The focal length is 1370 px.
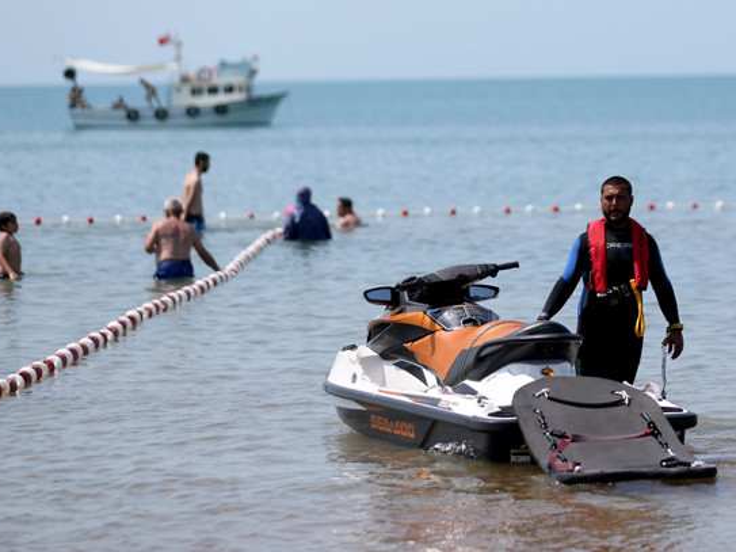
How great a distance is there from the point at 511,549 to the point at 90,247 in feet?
58.6

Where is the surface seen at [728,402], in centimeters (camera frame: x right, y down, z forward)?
(283, 99, 1072)

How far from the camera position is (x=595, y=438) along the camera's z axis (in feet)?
25.8

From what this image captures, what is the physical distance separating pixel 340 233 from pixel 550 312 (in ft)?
54.4

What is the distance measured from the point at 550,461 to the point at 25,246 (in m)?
18.3

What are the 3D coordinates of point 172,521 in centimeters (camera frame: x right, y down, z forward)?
(-111, 140, 785)

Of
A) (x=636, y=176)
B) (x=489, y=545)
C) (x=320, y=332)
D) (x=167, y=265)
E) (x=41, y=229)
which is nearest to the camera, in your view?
(x=489, y=545)

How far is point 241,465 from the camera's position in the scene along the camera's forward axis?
29.8 feet

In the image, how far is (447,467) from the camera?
28.3 ft

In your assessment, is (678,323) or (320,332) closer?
(678,323)

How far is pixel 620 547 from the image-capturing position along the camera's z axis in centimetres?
710

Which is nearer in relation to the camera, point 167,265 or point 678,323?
point 678,323

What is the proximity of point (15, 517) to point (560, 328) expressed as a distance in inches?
134

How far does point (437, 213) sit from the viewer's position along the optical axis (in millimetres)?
31157

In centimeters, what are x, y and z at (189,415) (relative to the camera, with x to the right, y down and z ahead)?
(-138, 108, 1061)

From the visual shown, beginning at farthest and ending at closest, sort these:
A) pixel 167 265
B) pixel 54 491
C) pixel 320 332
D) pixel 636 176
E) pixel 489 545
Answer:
1. pixel 636 176
2. pixel 167 265
3. pixel 320 332
4. pixel 54 491
5. pixel 489 545

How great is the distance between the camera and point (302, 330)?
14860 mm

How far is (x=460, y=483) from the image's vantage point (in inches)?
328

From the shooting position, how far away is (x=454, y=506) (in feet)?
26.0

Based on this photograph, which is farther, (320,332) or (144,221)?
(144,221)

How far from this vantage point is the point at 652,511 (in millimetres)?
7601

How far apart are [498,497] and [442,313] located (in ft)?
4.97

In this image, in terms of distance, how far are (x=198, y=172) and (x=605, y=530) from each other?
15620 mm
